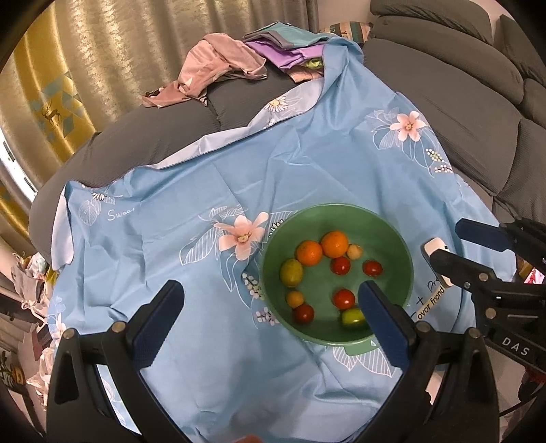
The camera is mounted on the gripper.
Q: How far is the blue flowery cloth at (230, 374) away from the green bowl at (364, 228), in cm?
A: 31 centimetres.
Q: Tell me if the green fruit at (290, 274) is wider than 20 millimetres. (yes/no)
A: Yes.
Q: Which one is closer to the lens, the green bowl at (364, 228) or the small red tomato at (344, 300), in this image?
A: The small red tomato.
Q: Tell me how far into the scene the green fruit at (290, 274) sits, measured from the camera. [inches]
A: 12 inches.
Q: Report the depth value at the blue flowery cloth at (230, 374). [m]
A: 0.24 metres.
